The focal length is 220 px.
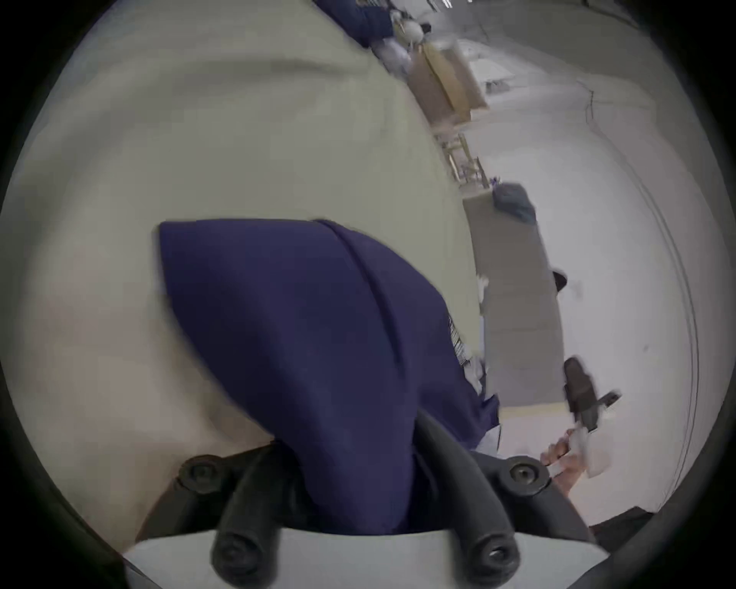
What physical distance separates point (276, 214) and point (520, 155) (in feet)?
12.306

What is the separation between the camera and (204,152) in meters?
0.068

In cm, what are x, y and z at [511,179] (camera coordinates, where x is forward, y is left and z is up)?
(226.8, -194.0, 156.7)

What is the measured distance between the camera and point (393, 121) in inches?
12.49

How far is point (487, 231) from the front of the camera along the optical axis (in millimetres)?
979

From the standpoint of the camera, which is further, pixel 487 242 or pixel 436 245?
pixel 487 242

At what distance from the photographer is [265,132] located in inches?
3.94

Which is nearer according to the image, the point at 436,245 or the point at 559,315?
the point at 436,245

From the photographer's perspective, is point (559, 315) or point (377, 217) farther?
point (559, 315)

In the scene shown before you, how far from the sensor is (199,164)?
0.220ft

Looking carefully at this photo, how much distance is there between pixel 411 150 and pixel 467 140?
3600mm

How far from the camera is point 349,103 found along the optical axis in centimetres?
19.3

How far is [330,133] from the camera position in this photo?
0.510 feet

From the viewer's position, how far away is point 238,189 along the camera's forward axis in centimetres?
8.6

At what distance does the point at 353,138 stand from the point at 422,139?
49.4 centimetres

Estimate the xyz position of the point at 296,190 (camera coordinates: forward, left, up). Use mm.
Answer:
(119, 44, 64)

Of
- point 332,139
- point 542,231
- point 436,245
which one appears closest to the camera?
point 332,139

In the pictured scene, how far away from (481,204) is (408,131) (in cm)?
83.1

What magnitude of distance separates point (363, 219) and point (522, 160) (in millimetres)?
3562

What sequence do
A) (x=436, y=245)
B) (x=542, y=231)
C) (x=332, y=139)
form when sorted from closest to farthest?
(x=332, y=139), (x=436, y=245), (x=542, y=231)

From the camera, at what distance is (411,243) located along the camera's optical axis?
0.268 metres

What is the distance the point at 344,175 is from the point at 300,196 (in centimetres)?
6.4

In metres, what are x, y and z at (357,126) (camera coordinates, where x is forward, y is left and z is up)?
(0.198, 0.013, 0.191)
